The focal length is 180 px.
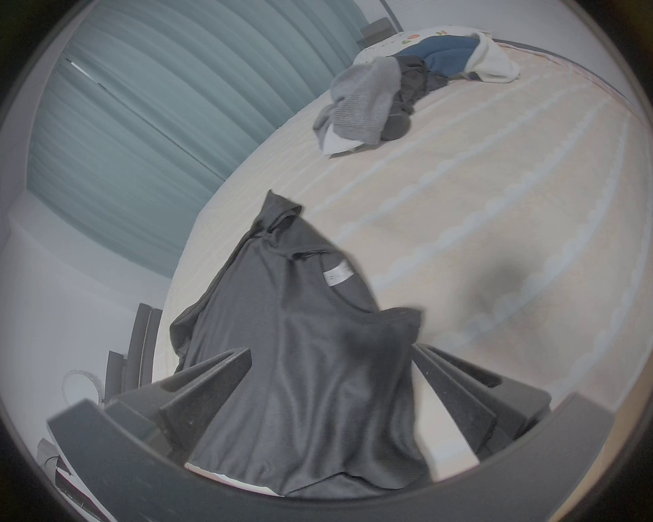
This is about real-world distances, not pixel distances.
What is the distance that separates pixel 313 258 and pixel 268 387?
0.533ft

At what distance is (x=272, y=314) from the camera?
8.61 inches

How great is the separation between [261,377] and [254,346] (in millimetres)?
42

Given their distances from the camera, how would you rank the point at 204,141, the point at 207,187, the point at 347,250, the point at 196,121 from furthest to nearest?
the point at 207,187 → the point at 204,141 → the point at 196,121 → the point at 347,250

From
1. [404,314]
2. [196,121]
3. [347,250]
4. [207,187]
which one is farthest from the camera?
[207,187]

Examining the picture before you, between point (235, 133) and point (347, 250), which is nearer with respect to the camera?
point (347, 250)

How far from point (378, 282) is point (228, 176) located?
1595mm

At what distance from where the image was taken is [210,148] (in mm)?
1064

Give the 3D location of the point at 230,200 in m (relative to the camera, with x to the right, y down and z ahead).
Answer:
(-0.395, -0.255, 0.657)

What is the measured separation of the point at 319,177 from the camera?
30.3 centimetres

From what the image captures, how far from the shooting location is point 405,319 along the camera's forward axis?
0.388 feet

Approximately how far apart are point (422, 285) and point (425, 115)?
30.1 cm

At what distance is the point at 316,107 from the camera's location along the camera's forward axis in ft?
2.107

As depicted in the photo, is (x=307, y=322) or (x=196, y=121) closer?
(x=307, y=322)

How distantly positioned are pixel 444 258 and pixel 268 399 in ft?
0.760

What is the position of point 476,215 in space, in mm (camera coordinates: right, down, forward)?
(140, -43, 129)

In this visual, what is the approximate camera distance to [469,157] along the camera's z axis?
0.151m

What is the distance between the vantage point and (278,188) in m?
0.391

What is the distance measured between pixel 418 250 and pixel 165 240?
227.4 centimetres

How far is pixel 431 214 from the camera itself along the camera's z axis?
15.7 cm

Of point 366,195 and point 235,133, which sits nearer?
point 366,195

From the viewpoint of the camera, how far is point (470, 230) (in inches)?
5.04

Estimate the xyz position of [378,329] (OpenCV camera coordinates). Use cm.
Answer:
(4.2, 5.4, 13.4)
